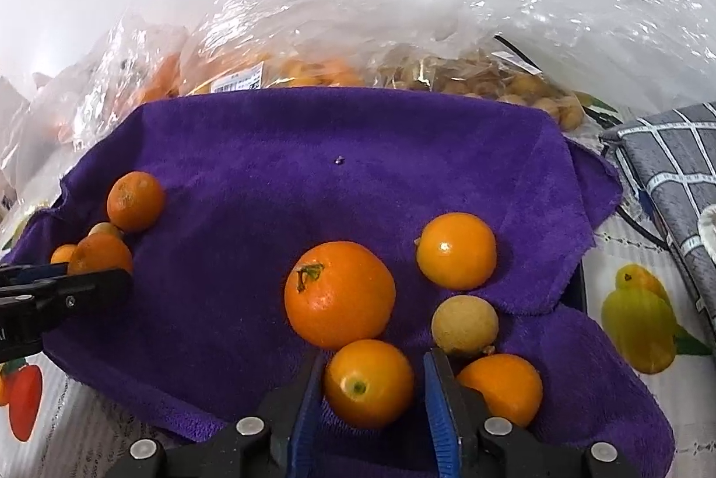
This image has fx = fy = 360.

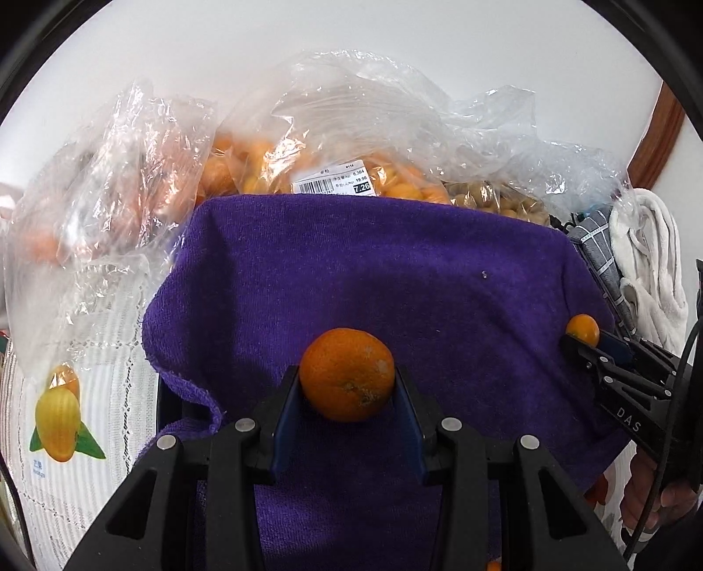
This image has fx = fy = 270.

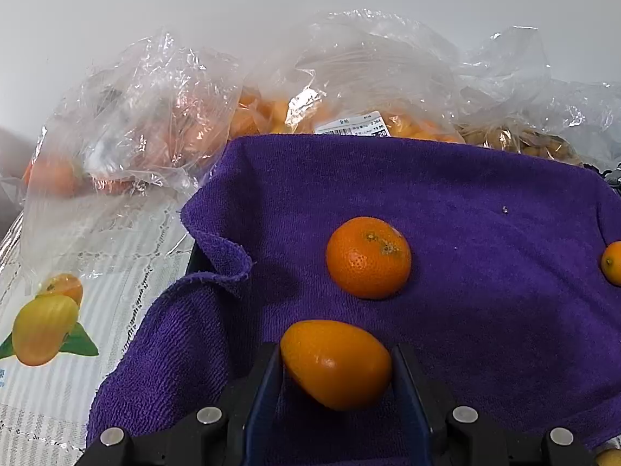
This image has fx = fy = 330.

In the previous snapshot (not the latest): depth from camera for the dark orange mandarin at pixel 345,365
~10.1 cm
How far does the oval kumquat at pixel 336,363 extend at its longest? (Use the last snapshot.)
~4.2 cm
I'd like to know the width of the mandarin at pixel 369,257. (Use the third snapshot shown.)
~4.2 cm
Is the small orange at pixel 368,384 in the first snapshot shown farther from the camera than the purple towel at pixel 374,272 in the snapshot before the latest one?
no
